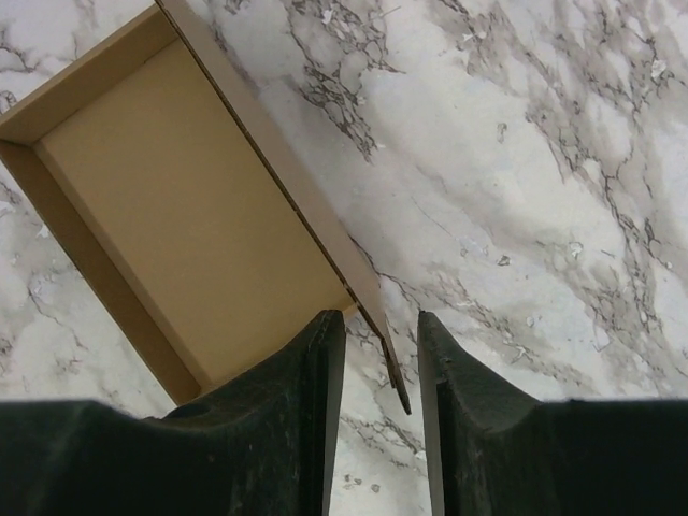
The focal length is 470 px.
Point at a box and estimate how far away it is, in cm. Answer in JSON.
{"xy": [144, 153], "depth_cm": 28.6}
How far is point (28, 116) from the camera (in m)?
0.263
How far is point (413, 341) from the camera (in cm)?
29.3
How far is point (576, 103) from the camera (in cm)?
28.5
